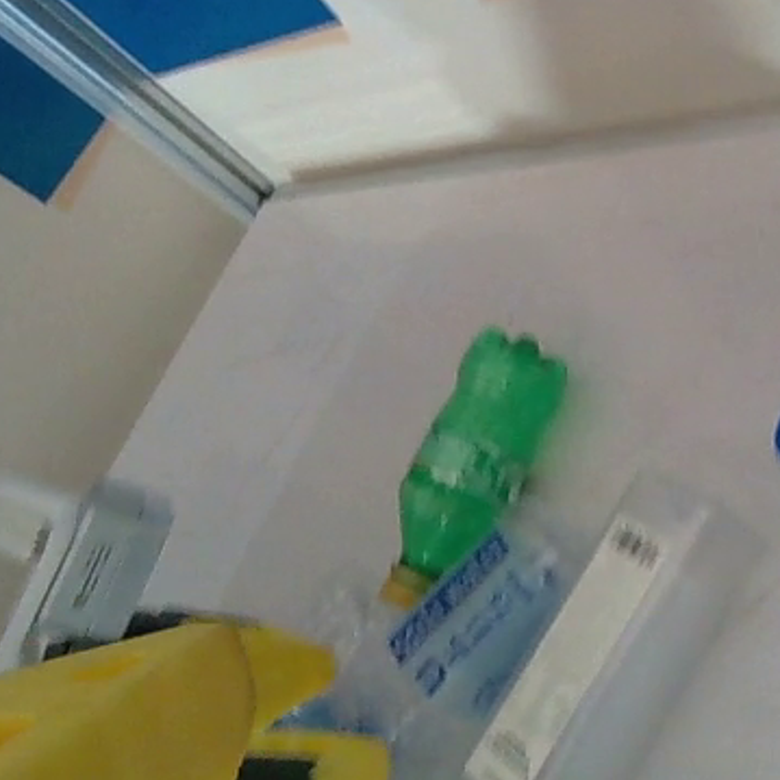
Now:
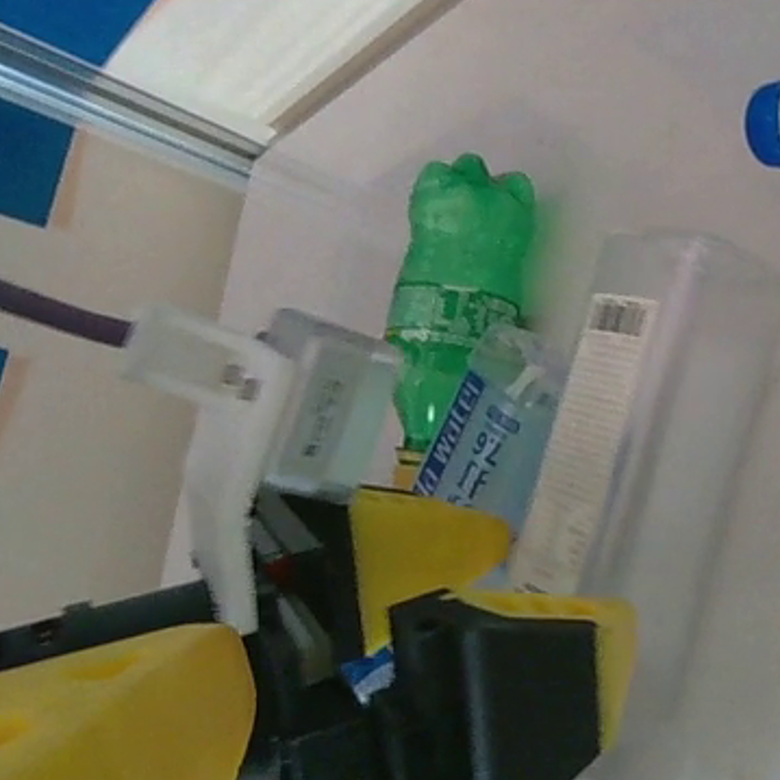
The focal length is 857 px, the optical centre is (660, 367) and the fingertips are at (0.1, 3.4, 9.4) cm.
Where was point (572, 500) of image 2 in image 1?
[562, 677]
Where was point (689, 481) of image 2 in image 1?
[647, 680]
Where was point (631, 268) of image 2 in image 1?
[652, 506]
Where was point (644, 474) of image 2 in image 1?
[622, 672]
